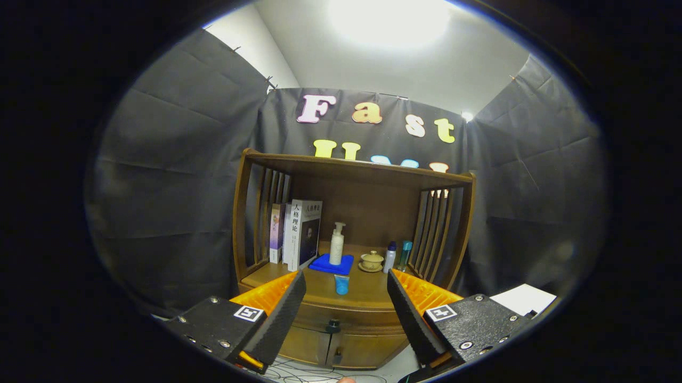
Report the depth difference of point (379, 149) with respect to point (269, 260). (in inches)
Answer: 26.4
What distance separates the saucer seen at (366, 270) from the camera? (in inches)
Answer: 21.9
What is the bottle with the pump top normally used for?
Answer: Dispensing liquid or foam
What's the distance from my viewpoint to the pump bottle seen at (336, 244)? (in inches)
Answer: 22.9
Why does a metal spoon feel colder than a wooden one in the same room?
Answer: Metal conducts heat away from your hand faster than wood does.
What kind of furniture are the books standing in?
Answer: A wooden cabinet
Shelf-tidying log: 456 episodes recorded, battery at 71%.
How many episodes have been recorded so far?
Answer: 456 episodes have been recorded.
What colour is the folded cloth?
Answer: Blue
